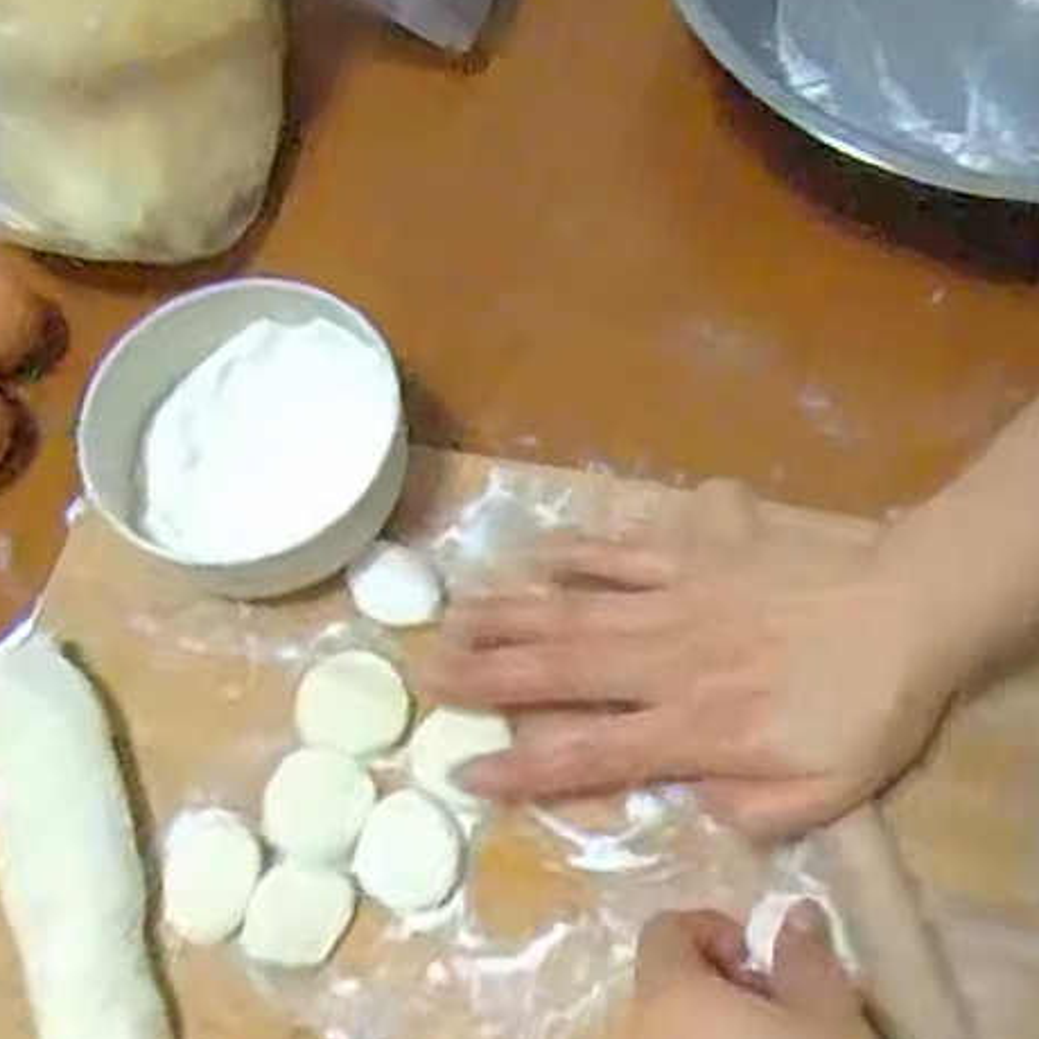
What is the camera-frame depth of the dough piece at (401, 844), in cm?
44.0
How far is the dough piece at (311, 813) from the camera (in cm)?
44.5
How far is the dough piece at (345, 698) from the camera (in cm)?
46.0
